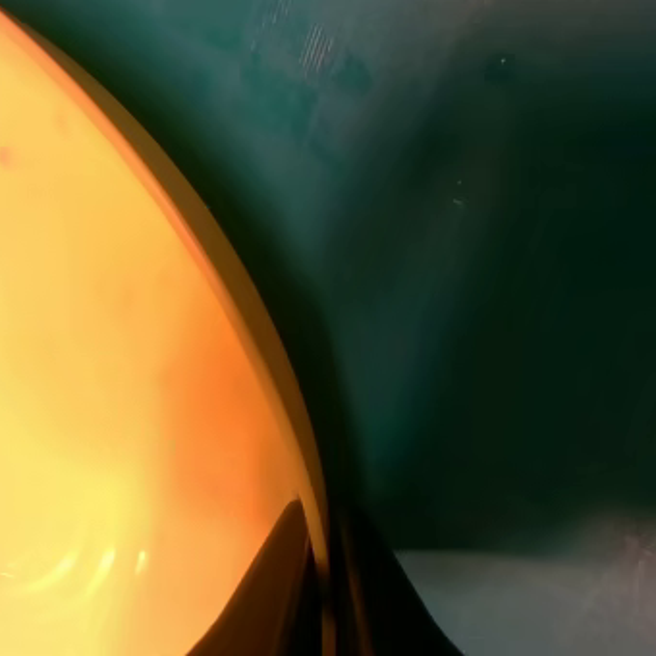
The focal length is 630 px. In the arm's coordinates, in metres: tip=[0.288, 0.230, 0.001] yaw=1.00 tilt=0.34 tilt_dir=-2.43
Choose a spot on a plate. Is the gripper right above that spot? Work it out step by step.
Plate: at (4, 350)
Spot straight below the gripper: (335, 512)
Error right in the image: about -0.061 m
Error up in the image: about 0.019 m
Image right, in the arm's axes = (cos(yaw), sin(yaw)) = (cos(1.00), sin(1.00)) = (0.540, 0.841)
Image up, in the arm's axes = (-sin(yaw), cos(yaw)) = (-0.841, 0.540)
Move = error right * image right + error up * image up = -0.061 * (0.540, 0.841) + 0.019 * (-0.841, 0.540) = (-0.049, -0.041) m
Target = tip + move = (0.288, 0.230) + (-0.049, -0.041) = (0.239, 0.189) m
Length of the move = sqrt((-0.049)^2 + (-0.041)^2) = 0.064 m
Lined up (within 0.02 m)? 0.064 >= 0.02, so no
